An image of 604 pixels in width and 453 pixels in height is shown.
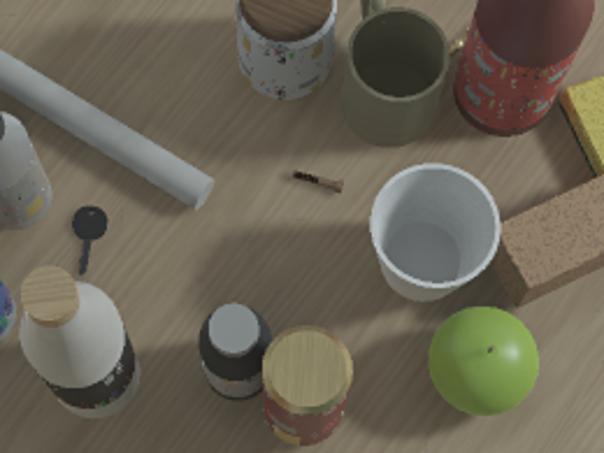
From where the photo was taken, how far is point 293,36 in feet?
3.223

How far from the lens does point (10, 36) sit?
1.101m

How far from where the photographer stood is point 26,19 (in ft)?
3.623

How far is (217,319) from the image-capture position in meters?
0.921

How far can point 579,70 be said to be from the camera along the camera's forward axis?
1100 mm

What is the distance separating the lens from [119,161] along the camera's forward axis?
1.059 m
